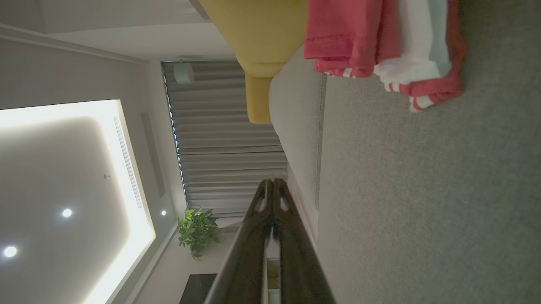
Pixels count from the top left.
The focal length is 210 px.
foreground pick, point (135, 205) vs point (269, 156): point (135, 205)
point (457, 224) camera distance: 0.12 m
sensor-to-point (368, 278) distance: 0.22 m
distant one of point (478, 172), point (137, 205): point (137, 205)
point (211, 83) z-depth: 3.34 m
